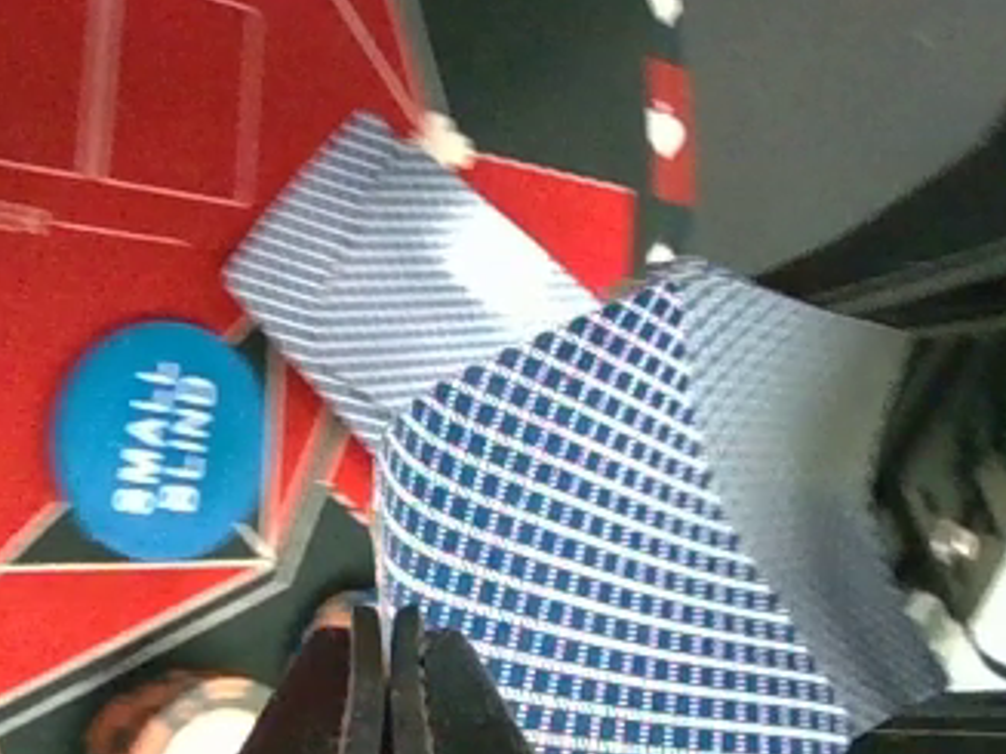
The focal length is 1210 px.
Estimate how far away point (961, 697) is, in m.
0.171
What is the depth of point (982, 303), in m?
0.183
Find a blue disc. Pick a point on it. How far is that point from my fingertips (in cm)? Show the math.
Where the fingertips would meet: pixel (388, 687), depth ≈ 9.6 cm
Blue disc: pixel (161, 413), depth ≈ 24.5 cm
Ahead = object depth - fingertip depth = 24.5 - 9.6 = 14.9 cm
Right of the fingertips ≈ -4.5 cm
Down from the fingertips ≈ -0.4 cm
Straight-line distance = √(ahead² + right² + down²) = √(14.9² + (-4.5)² + (-0.4)²) = 15.6 cm
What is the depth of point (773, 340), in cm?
16.5
